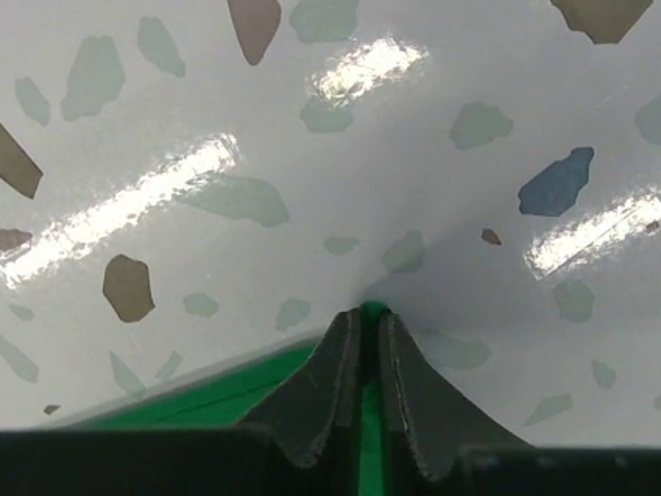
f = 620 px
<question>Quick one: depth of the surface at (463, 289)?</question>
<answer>0.146 m</answer>
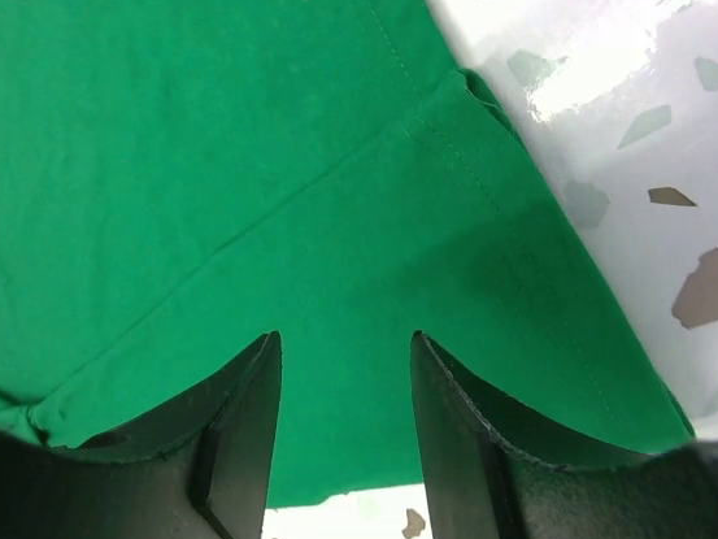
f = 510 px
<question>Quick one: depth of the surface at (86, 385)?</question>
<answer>0.328 m</answer>
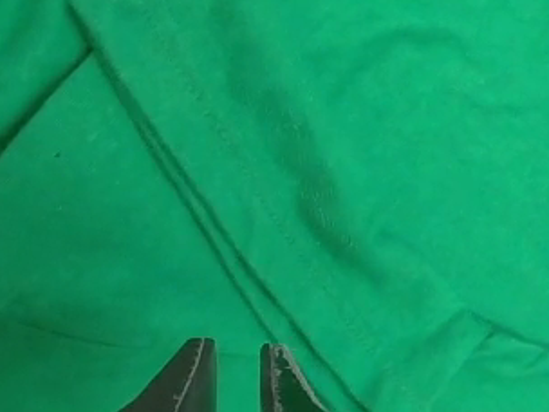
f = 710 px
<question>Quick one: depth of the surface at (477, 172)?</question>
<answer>0.275 m</answer>
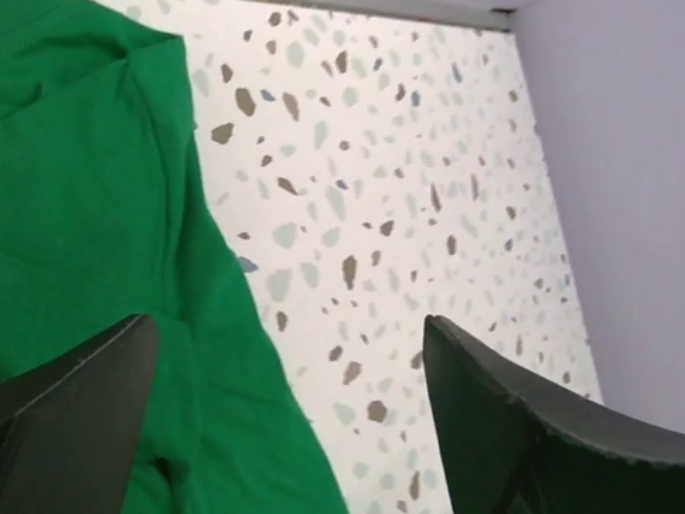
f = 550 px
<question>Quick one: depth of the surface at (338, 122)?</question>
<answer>0.411 m</answer>
